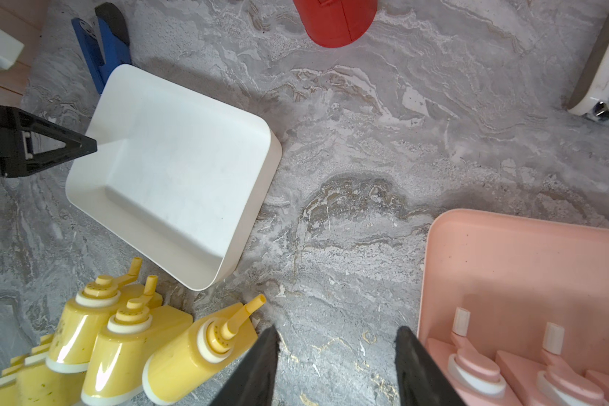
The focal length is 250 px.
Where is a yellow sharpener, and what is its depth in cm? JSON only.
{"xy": [221, 336], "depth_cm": 21.8}
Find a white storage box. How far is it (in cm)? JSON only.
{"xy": [172, 182], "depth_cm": 33.3}
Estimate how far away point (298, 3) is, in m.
0.258
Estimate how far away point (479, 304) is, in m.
0.228
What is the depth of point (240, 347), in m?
0.250
